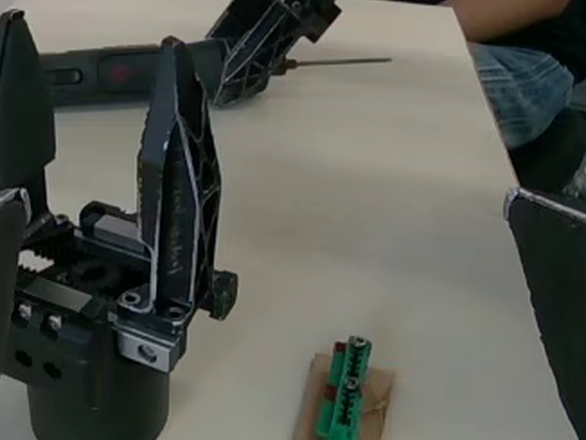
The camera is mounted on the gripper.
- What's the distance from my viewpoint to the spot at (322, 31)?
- 42.9cm, roughly.
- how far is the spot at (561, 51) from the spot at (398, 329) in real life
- They're about 87.6cm apart.
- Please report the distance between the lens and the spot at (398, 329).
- The spot at (398, 329) sits about 29.0cm away.
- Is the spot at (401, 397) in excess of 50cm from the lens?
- no
